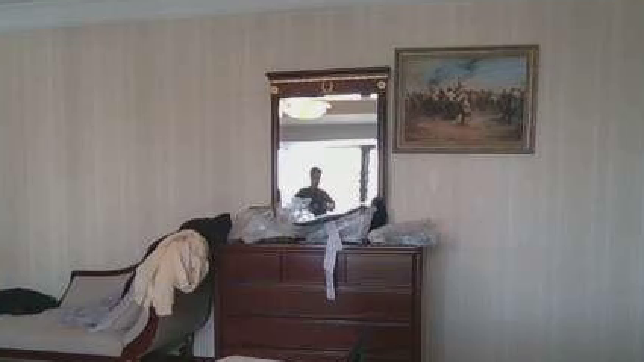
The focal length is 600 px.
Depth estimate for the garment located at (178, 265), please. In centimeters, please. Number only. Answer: 310.2
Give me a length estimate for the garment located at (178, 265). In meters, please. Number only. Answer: 0.480
